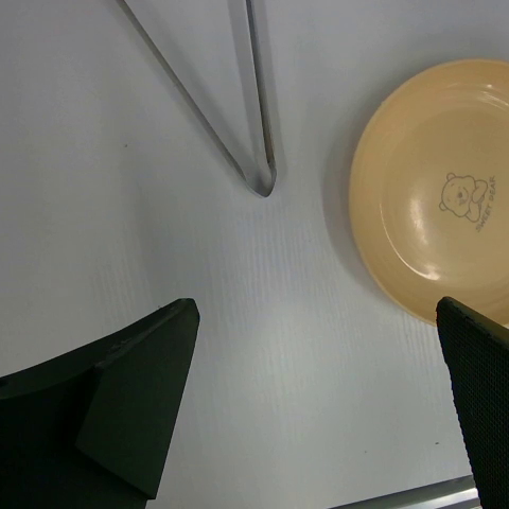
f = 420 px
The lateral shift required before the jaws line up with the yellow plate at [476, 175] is 127 millimetres to the right.
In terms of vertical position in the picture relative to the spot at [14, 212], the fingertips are further down.
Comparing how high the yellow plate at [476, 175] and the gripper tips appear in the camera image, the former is higher.
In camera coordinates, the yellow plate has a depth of 322 millimetres.
